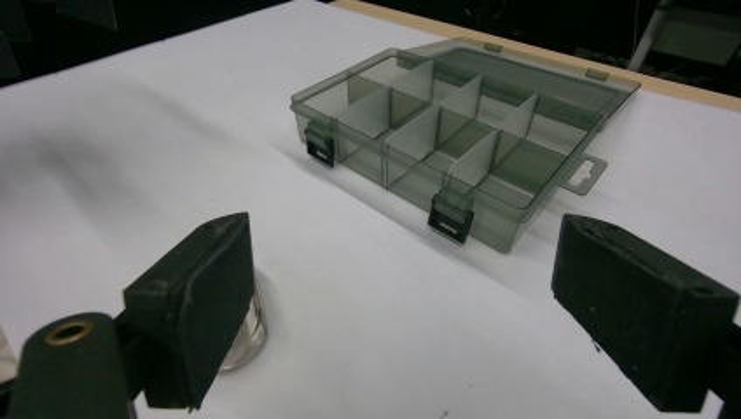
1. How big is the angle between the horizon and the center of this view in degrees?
approx. 45 deg
